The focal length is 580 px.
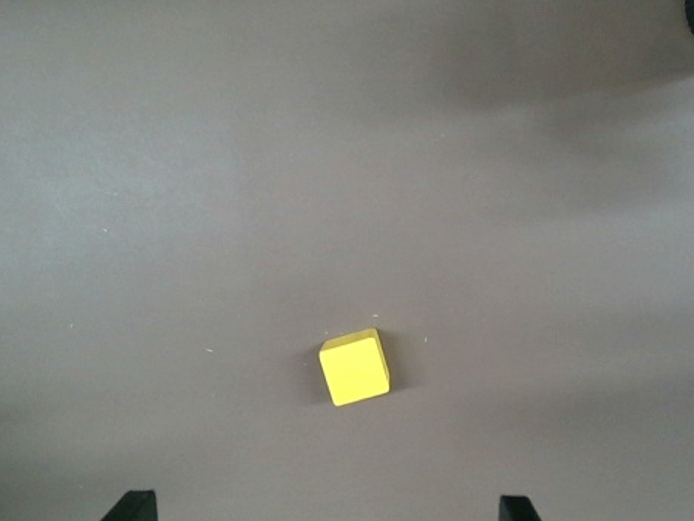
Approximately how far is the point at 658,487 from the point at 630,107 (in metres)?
0.346

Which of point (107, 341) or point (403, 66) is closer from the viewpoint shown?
point (403, 66)

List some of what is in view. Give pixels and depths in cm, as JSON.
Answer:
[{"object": "block", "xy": [355, 367], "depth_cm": 47.8}]

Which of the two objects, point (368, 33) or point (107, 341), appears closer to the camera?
point (368, 33)

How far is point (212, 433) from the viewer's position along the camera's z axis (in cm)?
54.3

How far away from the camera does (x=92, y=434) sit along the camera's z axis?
552 mm

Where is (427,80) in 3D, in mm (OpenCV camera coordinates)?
(69, -154, 507)

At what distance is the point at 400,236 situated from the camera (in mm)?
518

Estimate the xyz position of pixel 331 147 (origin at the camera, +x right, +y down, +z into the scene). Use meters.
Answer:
(-0.013, -0.098, 0.517)

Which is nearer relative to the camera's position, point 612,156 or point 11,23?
point 612,156

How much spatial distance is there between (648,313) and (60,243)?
1.755 ft

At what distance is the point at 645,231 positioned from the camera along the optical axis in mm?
500

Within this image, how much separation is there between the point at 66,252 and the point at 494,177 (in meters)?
0.392

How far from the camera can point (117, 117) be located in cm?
52.9

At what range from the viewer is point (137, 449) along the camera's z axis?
1.804ft

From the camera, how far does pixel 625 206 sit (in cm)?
50.0

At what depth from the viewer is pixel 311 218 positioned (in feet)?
1.715

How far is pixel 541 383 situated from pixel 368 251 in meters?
0.198
